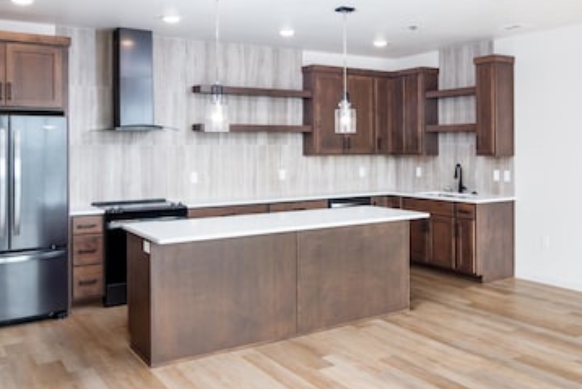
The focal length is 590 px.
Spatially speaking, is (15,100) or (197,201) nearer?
(15,100)

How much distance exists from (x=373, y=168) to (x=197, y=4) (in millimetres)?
3696

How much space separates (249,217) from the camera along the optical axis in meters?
4.90

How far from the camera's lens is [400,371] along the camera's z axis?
380 centimetres

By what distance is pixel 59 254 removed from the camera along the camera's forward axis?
529cm

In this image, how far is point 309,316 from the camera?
4.67 meters

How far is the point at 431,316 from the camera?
501 centimetres

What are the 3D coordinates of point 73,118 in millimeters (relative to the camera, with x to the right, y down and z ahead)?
(-2093, -755, 6013)

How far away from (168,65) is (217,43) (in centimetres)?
61

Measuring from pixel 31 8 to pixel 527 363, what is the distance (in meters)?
4.84

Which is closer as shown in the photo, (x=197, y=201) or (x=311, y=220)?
(x=311, y=220)

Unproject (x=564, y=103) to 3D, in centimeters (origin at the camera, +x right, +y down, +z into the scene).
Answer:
(281, -93, 572)

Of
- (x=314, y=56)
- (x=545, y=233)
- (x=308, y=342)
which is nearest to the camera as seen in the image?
(x=308, y=342)

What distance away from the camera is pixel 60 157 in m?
5.22

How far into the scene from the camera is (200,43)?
661 centimetres

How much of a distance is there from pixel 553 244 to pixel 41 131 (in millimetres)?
4989

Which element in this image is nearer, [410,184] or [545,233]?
[545,233]

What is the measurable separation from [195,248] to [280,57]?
3584 millimetres

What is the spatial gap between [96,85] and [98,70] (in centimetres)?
15

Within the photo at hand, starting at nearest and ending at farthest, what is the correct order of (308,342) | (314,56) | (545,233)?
(308,342), (545,233), (314,56)

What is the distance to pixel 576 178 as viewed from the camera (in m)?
5.65

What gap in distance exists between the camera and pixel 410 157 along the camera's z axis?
7788 millimetres

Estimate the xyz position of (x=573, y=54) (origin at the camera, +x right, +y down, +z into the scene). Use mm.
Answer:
(2849, -1411, 5599)
